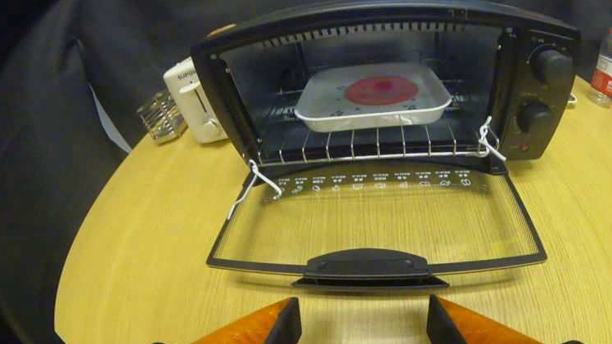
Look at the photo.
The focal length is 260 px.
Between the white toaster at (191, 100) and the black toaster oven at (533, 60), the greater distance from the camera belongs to the white toaster.
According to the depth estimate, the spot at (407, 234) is 7.1 inches from the camera.
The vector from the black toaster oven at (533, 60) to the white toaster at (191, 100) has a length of 13.9 inches.
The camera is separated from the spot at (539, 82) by 4.9 inches.
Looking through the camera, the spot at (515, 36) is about 4.3 inches away.
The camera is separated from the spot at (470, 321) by 3.3 inches.
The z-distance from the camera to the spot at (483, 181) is 7.5 inches.
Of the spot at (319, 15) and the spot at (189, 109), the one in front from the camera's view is the spot at (319, 15).
